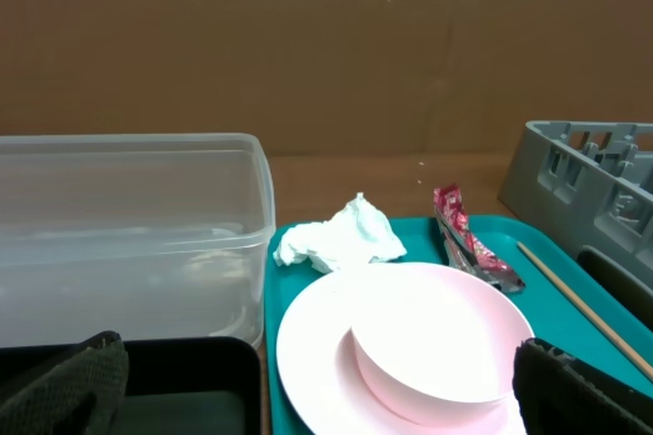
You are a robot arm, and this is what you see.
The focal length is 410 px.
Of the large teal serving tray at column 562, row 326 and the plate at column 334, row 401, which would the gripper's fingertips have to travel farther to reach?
the large teal serving tray

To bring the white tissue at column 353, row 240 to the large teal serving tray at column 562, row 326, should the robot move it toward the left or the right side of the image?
right

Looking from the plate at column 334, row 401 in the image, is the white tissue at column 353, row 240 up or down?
up

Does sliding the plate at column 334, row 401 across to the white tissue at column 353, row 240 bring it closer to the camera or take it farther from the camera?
farther

